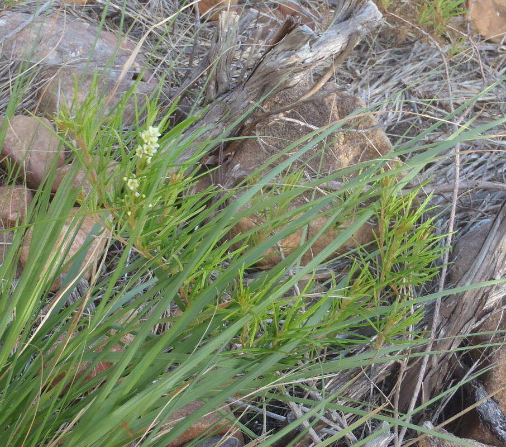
Operator: Before I do anything, I need to know how wide the brown rock @ (x=310, y=161) is.
Robot: Approx. 12.0 centimeters
Operator: Give the depth of the brown rock @ (x=310, y=161) relative to the camera.
Robot: Approx. 49.9 centimeters
